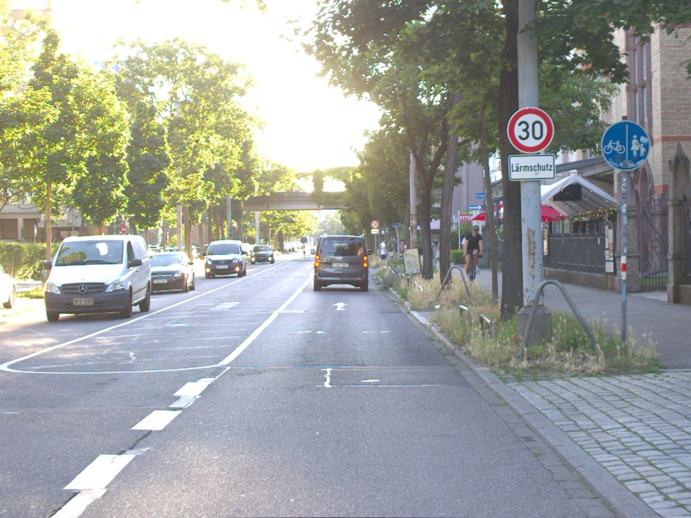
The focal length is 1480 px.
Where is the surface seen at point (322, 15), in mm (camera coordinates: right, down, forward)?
(-323, -3389, 20701)

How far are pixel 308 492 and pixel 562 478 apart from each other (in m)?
1.71

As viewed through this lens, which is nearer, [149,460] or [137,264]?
[149,460]

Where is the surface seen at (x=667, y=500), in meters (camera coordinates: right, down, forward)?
(1.85, 1.38, 8.53)

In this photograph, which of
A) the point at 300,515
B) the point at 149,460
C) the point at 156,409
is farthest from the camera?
the point at 156,409

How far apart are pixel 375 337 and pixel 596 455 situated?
13440mm

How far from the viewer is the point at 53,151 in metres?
47.0

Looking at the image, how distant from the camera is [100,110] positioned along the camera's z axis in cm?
4879

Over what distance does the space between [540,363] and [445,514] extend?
9.15 m

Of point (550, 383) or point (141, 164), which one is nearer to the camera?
point (550, 383)

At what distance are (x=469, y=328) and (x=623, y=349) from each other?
4602 millimetres

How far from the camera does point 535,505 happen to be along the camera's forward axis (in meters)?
8.50

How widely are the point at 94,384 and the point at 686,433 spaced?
24.1 feet

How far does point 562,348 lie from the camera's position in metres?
18.0

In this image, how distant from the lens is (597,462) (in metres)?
10.1

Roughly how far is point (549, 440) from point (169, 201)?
60.0 m

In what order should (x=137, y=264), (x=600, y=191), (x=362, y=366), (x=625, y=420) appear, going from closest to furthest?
(x=625, y=420)
(x=362, y=366)
(x=137, y=264)
(x=600, y=191)

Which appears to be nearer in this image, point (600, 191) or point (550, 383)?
point (550, 383)

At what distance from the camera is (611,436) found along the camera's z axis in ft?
37.1

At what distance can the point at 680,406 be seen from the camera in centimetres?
1265

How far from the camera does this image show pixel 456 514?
8.27 metres

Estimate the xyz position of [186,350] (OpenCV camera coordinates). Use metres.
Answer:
(-2.30, 1.31, 21.38)

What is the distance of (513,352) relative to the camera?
18.1 meters
